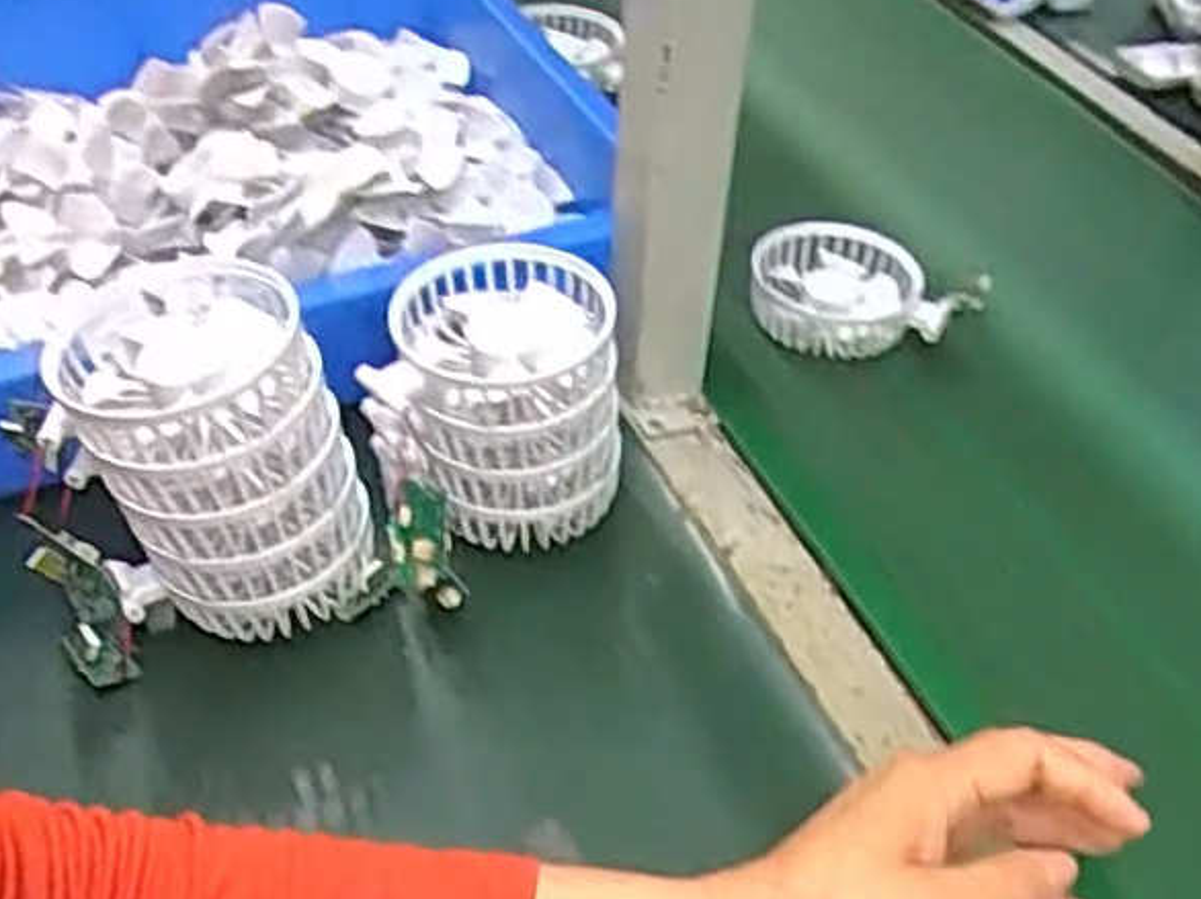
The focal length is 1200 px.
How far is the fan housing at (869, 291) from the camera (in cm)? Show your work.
Edges: (749, 267), (985, 306)
Physical size ≈ 13.5 cm
Size in pixels = √((985 - 749)² + (306 - 267)²) = 239 px
Distance = focal length · physical size / size in pixels = 1200 · 13.5 / 239 = 67.8 cm
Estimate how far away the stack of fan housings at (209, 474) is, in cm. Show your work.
Edges: (139, 266), (290, 636)
Physical size ≈ 16.3 cm
Size in pixels = √((290 - 139)² + (636 - 266)²) = 400 px
Distance = focal length · physical size / size in pixels = 1200 · 16.3 / 400 = 48.9 cm
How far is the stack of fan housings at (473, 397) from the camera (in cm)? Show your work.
Edges: (489, 244), (489, 551)
Physical size ≈ 13.8 cm
Size in pixels = 551 - 244 = 307 px
Distance = focal length · physical size / size in pixels = 1200 · 13.8 / 307 = 53.9 cm
